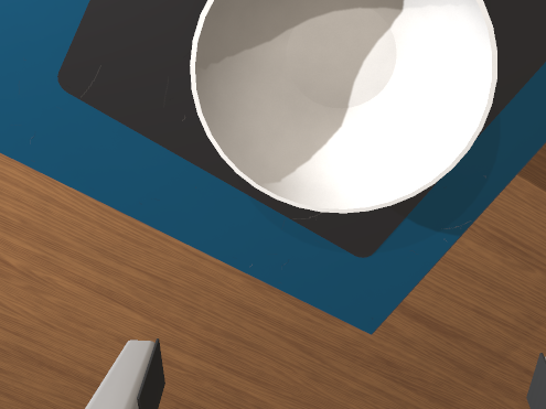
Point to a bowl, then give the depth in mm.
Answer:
(343, 66), 395 mm

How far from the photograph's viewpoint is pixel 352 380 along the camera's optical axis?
1683 millimetres

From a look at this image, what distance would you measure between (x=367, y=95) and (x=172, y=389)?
1547 mm

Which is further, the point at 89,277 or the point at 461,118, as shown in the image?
the point at 89,277

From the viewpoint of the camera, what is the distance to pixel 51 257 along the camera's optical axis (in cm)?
155.3

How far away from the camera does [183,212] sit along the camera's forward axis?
0.475 m

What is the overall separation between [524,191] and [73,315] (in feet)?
3.964

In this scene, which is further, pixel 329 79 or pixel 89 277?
pixel 89 277

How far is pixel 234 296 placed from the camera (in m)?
1.561

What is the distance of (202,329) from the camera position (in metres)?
1.634

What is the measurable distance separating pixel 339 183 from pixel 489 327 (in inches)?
50.57

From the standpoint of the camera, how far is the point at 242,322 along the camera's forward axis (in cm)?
160.7

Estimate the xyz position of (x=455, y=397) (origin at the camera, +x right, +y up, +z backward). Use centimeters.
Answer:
(51.5, -54.6, -167.8)

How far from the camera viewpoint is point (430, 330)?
1.556 meters

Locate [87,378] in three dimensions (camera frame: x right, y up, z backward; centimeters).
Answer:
(-54.6, -51.3, -178.5)

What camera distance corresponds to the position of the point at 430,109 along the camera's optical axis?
38.7 cm

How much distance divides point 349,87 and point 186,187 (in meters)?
0.149
